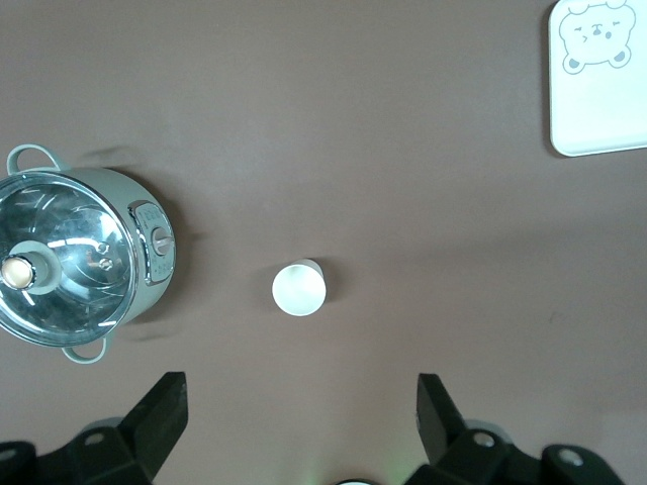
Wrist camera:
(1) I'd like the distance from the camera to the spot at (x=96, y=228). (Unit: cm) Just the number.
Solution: 55.1
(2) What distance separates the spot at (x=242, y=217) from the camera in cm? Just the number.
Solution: 63.0
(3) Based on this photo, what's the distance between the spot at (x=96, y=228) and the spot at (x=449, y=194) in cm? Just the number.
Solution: 52.2
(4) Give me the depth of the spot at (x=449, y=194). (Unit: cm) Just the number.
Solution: 60.7
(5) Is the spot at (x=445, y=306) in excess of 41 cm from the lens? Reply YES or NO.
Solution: YES
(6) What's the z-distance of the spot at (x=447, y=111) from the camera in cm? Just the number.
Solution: 58.4
